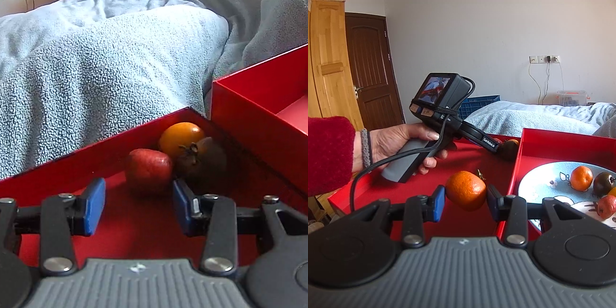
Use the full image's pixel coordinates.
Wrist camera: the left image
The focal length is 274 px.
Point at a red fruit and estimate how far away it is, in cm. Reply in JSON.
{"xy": [148, 170], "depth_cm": 15.4}
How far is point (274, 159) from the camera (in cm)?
14.4
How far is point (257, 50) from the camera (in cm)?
32.8
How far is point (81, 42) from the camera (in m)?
0.243
